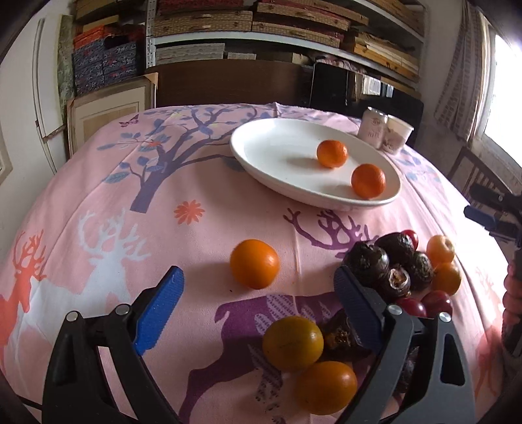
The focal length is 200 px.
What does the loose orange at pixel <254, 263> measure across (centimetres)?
4
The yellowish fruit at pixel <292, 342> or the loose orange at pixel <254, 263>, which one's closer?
yellowish fruit
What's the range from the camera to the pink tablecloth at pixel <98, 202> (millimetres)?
189
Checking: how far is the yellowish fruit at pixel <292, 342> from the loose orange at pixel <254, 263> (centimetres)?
6
